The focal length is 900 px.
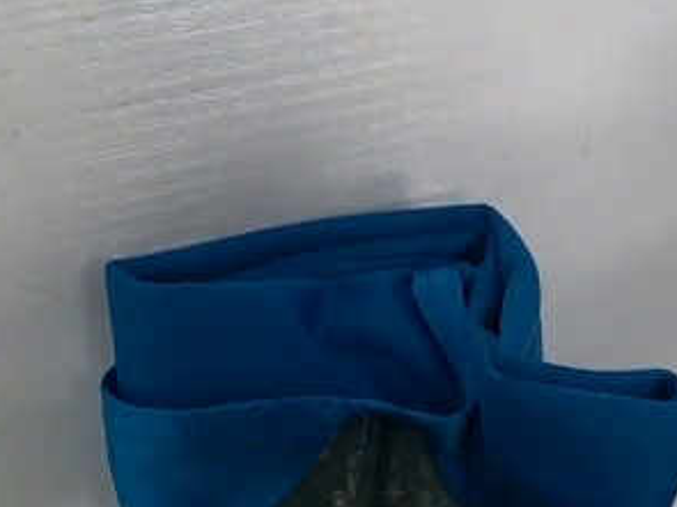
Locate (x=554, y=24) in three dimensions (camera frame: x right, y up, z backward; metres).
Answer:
(0.044, 0.046, -0.183)

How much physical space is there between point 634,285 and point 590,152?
3.7 centimetres

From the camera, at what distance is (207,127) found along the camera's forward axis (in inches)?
6.17

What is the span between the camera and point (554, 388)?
0.130m

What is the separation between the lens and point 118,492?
0.517 feet

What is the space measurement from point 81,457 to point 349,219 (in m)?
0.064

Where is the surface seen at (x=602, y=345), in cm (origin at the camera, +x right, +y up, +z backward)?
(6.3, -2.2, -20.9)

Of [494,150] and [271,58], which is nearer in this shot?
[271,58]

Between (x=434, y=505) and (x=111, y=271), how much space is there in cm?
7.5

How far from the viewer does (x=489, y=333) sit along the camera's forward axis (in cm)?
14.3

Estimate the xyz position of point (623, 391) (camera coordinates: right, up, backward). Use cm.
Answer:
(4.4, -2.1, -13.4)

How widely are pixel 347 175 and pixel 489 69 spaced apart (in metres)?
0.037

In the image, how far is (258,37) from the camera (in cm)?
15.8

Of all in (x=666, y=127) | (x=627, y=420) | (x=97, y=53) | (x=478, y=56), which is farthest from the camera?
(x=666, y=127)

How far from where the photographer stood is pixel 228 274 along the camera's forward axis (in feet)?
0.523

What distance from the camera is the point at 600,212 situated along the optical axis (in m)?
0.199

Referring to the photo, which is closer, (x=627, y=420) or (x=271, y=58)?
(x=627, y=420)

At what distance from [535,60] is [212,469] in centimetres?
10.2

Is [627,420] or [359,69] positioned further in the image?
[359,69]

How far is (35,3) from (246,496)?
0.273 feet

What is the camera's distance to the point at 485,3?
0.575 feet

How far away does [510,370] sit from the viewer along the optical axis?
13.6 cm

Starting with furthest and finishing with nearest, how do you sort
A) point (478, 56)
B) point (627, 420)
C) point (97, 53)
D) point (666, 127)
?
point (666, 127), point (478, 56), point (97, 53), point (627, 420)
